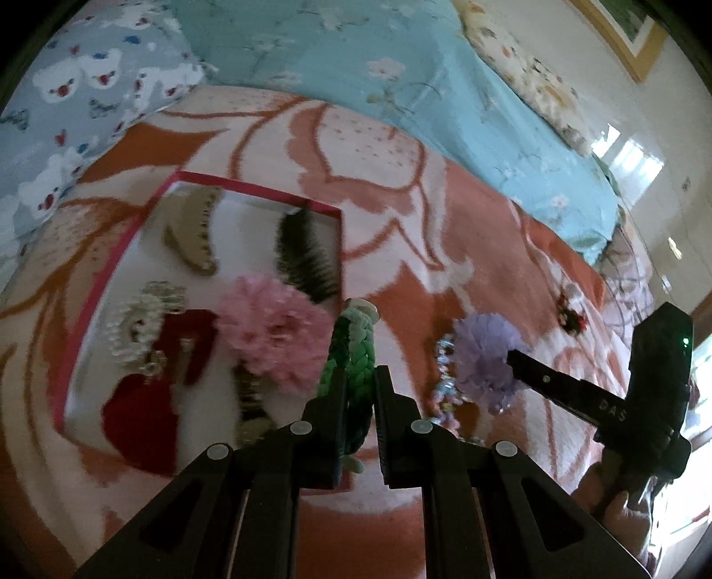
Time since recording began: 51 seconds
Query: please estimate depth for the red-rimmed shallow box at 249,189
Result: Estimated at 12.2 inches.
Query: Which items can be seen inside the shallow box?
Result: It holds a fluffy flower-like accessory, a velvety pouch-like item, a string of pearl-like beads, a curved hair clip and a dark comb-like clip, among other things.
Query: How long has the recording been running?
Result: 51 seconds
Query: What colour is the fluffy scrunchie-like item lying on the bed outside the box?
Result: It is light purple.
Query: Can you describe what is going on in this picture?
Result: A black gripper is holding a green braided item above a bed with a patterned cover. Beside it is a shallow box containing hair accessories and other small items, and a few more pieces lie on the bed. A hand is partly visible at the right, near a black device.
